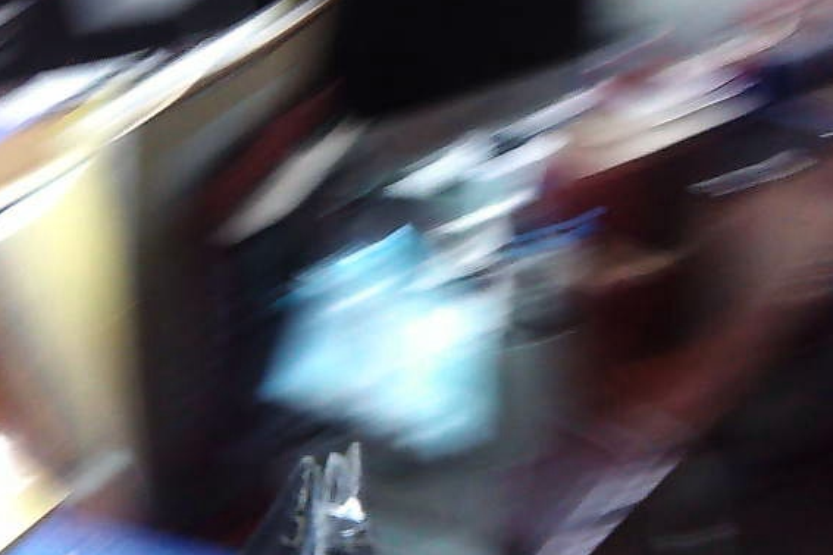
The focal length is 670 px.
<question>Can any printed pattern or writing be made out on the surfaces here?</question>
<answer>No, the motion blur smears everything into streaks, so no print or writing can be read.</answer>
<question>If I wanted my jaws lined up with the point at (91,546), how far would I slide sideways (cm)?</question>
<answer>About 18.8 cm to the left, I think.</answer>
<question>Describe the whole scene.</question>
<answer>The photo is badly blurred by motion, with streaks running diagonally across a cluttered, mostly dark scene. A pale blue shape stands out near the middle, with white and reddish-brown smears to its right and a yellowish upright area on the left. Most of the objects can't be identified.</answer>
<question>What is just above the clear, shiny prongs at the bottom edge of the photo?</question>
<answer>A blurry light-blue shape is just above them.</answer>
